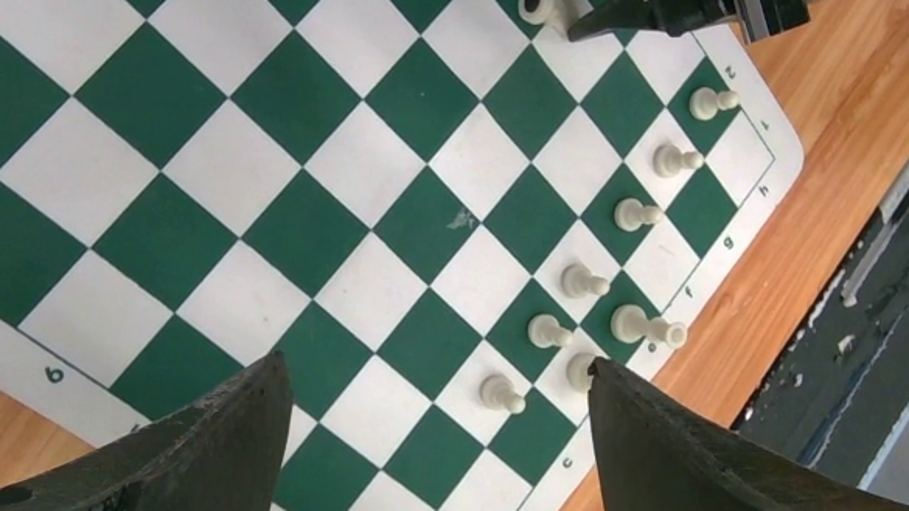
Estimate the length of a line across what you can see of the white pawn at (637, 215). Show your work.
True size: about 2.4 cm
Edges: (614, 215), (664, 215)
Size in pixels = 664 - 614 = 50 px
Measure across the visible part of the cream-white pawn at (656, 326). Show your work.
True size: about 3.7 cm
Edges: (613, 321), (687, 331)
Size in pixels = sqrt((687 - 613)^2 + (331 - 321)^2) = 75 px
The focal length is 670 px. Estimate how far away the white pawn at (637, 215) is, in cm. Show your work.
Depth = focal length * true size / size in pixels = 670 * 2.4 / 50 = 32.2 cm
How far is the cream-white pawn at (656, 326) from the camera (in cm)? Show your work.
Depth = focal length * true size / size in pixels = 670 * 3.7 / 75 = 33.1 cm
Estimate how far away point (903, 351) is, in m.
0.44
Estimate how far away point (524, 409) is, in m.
0.32
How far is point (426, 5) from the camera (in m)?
0.28
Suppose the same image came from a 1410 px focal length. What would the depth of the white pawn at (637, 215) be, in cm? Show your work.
Depth = focal length * true size / size in pixels = 1410 * 2.4 / 50 = 67.7 cm
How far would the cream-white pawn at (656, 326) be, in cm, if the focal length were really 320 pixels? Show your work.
Depth = focal length * true size / size in pixels = 320 * 3.7 / 75 = 15.8 cm
